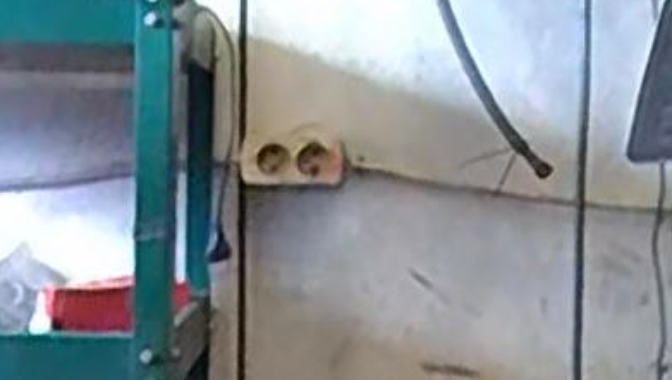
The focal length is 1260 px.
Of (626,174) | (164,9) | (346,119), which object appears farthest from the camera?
(346,119)

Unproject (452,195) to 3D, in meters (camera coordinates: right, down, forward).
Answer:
(0.138, 0.006, 1.484)

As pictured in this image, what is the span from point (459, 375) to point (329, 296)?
0.18 m

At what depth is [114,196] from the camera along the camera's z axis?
1481 mm

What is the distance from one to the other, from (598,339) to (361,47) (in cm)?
44.3

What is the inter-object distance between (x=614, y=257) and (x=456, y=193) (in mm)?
199

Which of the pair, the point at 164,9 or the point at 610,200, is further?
the point at 610,200

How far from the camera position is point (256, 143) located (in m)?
1.48

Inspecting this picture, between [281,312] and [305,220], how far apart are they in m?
0.11

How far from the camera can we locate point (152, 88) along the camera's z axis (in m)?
1.14

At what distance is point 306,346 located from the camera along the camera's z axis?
1.51 m

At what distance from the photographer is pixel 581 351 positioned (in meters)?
1.44

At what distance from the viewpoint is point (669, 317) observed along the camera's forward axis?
4.428 ft

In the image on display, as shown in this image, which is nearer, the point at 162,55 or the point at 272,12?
the point at 162,55

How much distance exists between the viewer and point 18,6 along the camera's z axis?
1.18 metres

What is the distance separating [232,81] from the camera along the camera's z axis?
1.50 metres

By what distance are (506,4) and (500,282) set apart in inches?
13.03

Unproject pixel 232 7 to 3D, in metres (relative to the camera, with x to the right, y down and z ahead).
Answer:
(-0.125, -0.221, 1.541)

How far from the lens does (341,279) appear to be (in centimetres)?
151.9

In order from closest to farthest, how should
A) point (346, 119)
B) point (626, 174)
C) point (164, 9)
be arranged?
1. point (164, 9)
2. point (626, 174)
3. point (346, 119)

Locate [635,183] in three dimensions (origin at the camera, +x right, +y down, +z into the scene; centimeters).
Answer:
(32.6, -0.8, 136.5)

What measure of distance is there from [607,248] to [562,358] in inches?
5.48
